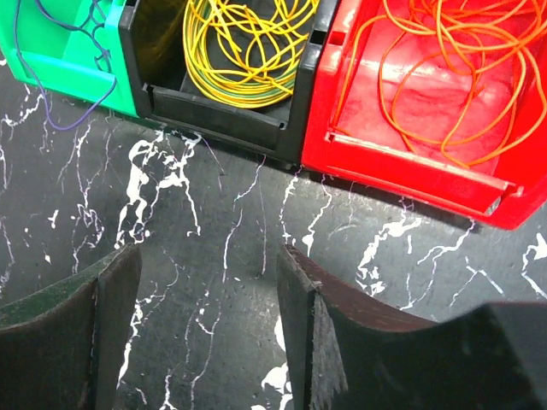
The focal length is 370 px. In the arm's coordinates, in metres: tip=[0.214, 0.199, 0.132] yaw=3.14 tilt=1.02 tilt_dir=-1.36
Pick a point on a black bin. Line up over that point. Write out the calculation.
Black bin: at (266, 130)
Spot straight below the gripper: (268, 251)
Offset right in the image ≈ 0.010 m
Offset up in the image ≈ 0.072 m
Image right, in the arm's axes = (cos(yaw), sin(yaw)) = (cos(3.14), sin(3.14)) = (-1.000, 0.002)
Image up, in the arm's axes = (-sin(yaw), cos(yaw)) = (-0.002, -1.000)
Move = offset right * image right + offset up * image up = 0.010 * (-1.000, 0.002) + 0.072 * (-0.002, -1.000) = (-0.010, -0.072) m
New position = tip + move = (0.214, 0.199) + (-0.010, -0.072) = (0.204, 0.127) m
Length of the move = sqrt((-0.010)^2 + (-0.072)^2) = 0.073 m
Lined up before the move (within 0.02 m)? 0.073 >= 0.02, so no
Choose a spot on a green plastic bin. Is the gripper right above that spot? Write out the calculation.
Green plastic bin: at (57, 43)
Spot straight below the gripper: (268, 251)
Offset right in the image ≈ -0.171 m
Offset up in the image ≈ 0.176 m
Image right, in the arm's axes = (cos(yaw), sin(yaw)) = (cos(3.14), sin(3.14)) = (-1.000, 0.002)
Image up, in the arm's axes = (-sin(yaw), cos(yaw)) = (-0.002, -1.000)
Move = offset right * image right + offset up * image up = -0.171 * (-1.000, 0.002) + 0.176 * (-0.002, -1.000) = (0.171, -0.176) m
New position = tip + move = (0.214, 0.199) + (0.171, -0.176) = (0.385, 0.023) m
Length of the move = sqrt(0.171^2 + (-0.176)^2) = 0.245 m
Lined up (within 0.02 m)? 0.245 >= 0.02, so no
